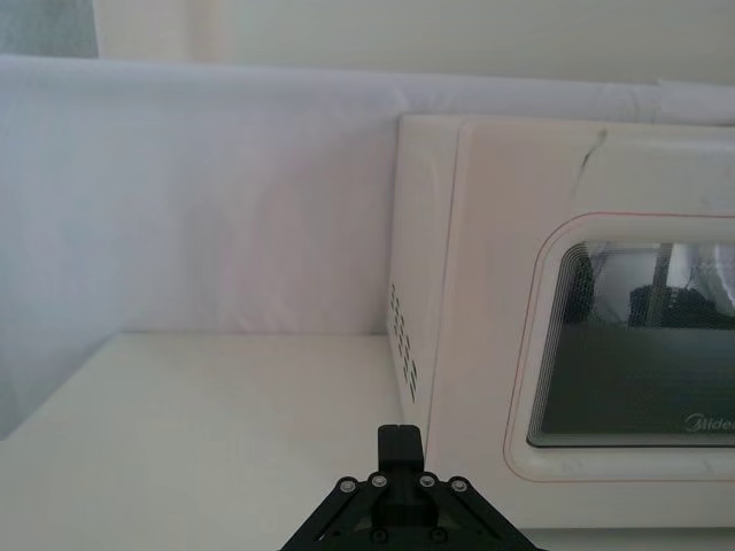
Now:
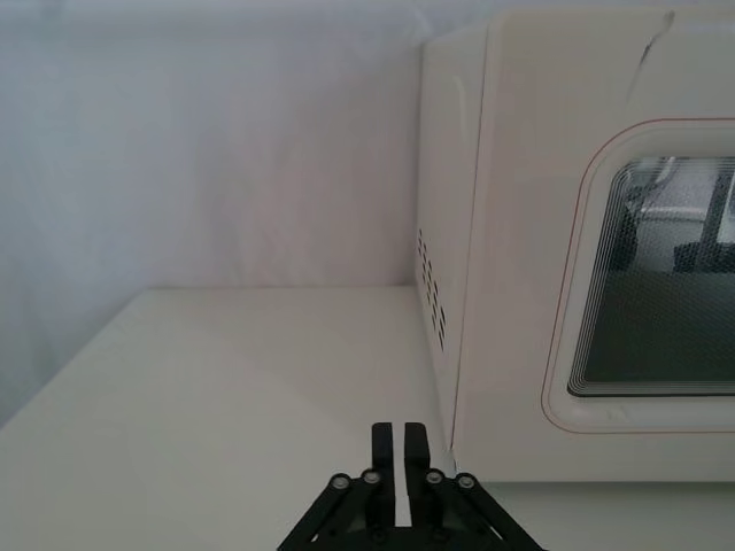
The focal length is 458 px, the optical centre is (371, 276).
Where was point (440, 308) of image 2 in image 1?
[411, 360]
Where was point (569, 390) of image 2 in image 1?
[527, 441]
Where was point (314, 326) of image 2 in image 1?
[288, 374]
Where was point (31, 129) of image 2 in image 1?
[20, 173]
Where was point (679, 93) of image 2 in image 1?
[613, 191]
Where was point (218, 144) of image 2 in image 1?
[204, 196]
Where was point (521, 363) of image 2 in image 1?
[486, 415]
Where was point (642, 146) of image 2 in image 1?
[586, 231]
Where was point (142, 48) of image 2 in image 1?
[139, 106]
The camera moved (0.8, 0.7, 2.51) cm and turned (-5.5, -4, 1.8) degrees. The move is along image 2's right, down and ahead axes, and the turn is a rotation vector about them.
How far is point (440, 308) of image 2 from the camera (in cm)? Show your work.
Match in image 1: (411, 360)
Lens distortion: small
Corrected for the turn = (411, 360) rotated by (5.5, 4, -1.8) degrees = (445, 314)
Parallax in y = 314 − 308 = 6 px, too small to triangulate
Depth by eye ≈ 31.4 cm
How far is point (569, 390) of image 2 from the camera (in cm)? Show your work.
Match in image 1: (527, 441)
Lens distortion: small
Corrected for the turn = (527, 441) rotated by (5.5, 4, -1.8) degrees = (563, 391)
Parallax in x = 563 − 569 = -6 px, too small to triangulate
Depth by eye ≈ 23.7 cm
